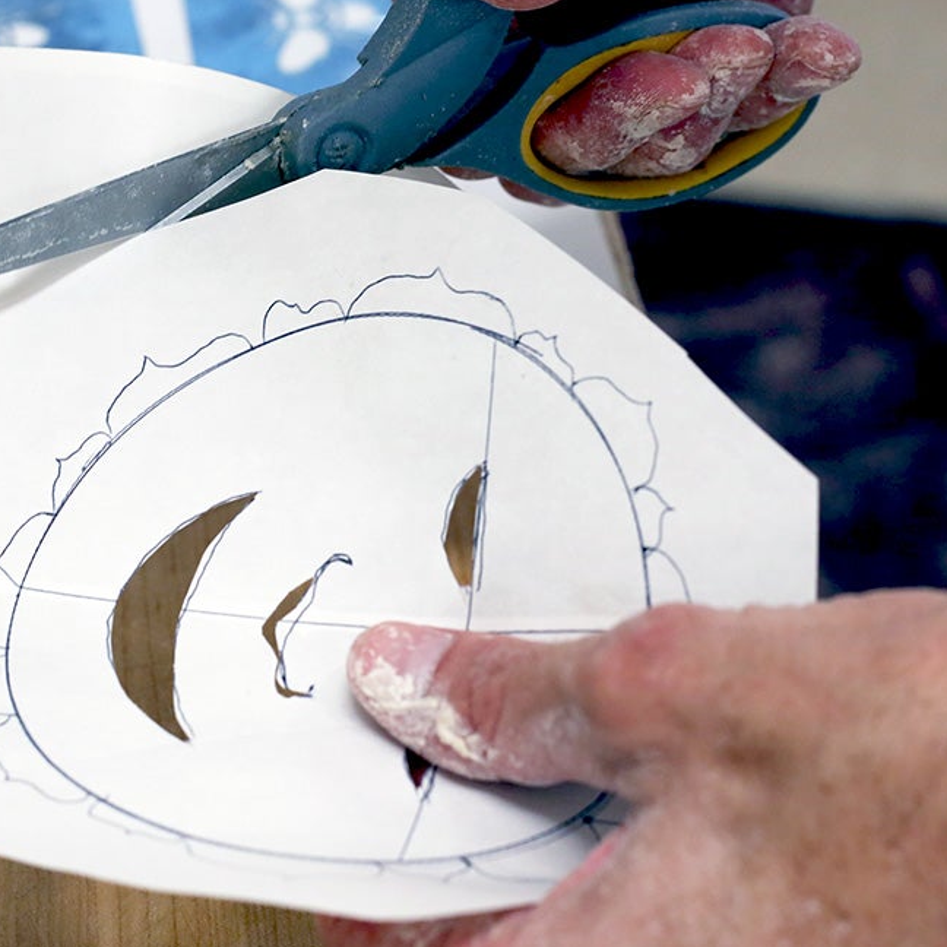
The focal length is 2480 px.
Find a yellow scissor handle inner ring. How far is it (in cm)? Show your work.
Location: (642, 184)
Edges: (526, 129), (785, 136)
Apparent size = sqrt((785 - 526)^2 + (136 - 129)^2) = 259 px
Physical size: about 6.3 cm
Distance from the camera = focal length * physical size / apparent size = 2480 * 6.3 / 259 = 60.3 cm
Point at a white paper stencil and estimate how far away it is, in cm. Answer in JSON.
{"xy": [149, 471], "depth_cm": 51.6}
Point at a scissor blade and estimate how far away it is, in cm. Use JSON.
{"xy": [89, 217], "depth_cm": 51.1}
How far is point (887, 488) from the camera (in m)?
0.798
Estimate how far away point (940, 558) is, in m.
0.782
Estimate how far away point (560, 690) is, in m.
0.480
